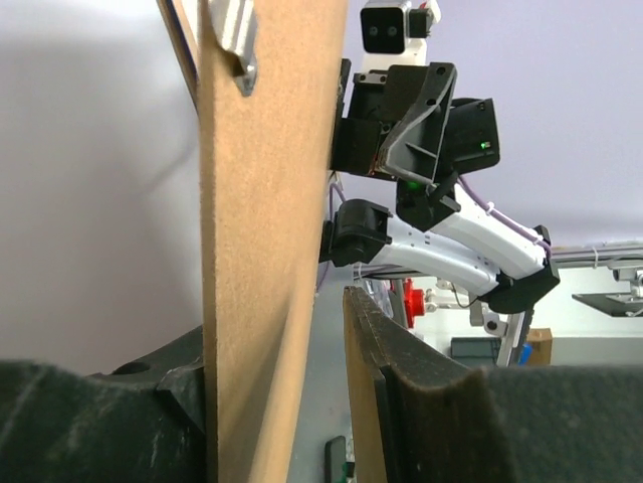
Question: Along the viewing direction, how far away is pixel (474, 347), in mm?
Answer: I'd estimate 2751 mm.

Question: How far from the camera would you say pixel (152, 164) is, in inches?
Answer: I'd say 13.8 in.

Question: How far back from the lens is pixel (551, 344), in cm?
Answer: The depth is 256.2 cm.

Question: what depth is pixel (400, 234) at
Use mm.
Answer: Roughly 559 mm.

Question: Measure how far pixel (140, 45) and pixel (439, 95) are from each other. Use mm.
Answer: 263 mm or so.

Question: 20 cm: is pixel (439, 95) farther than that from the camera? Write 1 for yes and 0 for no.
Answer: 1

